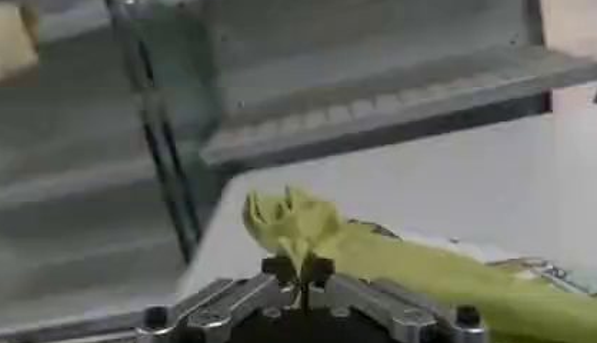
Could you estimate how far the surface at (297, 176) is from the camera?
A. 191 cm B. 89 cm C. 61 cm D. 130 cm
C. 61 cm
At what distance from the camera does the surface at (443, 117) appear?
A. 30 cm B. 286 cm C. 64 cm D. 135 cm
D. 135 cm
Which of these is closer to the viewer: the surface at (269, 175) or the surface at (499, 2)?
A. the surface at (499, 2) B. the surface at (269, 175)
B. the surface at (269, 175)
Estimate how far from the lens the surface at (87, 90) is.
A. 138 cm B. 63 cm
A. 138 cm
